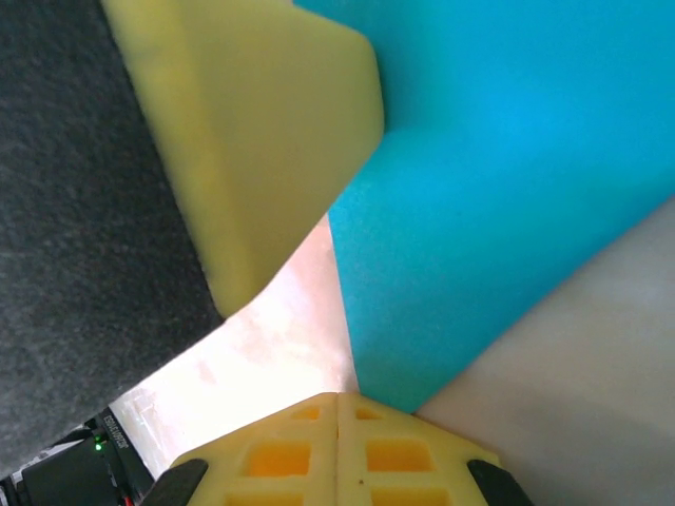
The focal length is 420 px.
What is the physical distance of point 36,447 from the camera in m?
0.033

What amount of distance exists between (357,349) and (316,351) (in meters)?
0.015

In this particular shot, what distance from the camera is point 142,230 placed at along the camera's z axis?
36 mm

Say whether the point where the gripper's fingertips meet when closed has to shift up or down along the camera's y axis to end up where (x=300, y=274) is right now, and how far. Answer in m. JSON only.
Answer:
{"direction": "up", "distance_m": 0.031}

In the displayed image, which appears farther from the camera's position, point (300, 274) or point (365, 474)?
point (300, 274)

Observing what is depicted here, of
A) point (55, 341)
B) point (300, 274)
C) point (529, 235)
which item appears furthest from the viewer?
point (300, 274)

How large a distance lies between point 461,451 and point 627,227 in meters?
0.041

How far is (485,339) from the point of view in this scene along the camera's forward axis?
6.5cm

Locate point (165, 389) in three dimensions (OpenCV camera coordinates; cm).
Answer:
(-9.0, 6.9, 21.6)

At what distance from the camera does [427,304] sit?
0.072m

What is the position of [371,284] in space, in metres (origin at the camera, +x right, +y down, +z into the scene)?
(0.007, 0.005, 0.081)

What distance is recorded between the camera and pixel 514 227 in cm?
5.7

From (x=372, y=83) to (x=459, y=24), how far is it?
0.58 inches

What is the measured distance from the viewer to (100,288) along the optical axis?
0.111ft

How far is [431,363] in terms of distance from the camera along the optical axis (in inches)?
2.90

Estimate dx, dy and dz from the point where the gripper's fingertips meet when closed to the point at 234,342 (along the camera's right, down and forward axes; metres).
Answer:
(-0.034, -0.008, 0.040)

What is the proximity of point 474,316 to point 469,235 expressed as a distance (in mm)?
13

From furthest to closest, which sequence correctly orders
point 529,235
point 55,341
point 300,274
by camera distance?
point 300,274, point 529,235, point 55,341

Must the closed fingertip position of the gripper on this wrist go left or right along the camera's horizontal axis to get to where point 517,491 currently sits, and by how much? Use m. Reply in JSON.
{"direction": "right", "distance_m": 0.024}

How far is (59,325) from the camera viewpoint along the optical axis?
0.107ft

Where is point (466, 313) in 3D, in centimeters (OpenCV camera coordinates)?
(2.1, 0.9, 6.6)

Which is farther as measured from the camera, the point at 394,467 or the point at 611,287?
the point at 394,467

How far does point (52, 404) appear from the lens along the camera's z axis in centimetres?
3.3

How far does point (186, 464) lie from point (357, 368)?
0.130ft

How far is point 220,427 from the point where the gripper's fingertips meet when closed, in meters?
0.092

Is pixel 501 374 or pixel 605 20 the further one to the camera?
pixel 501 374
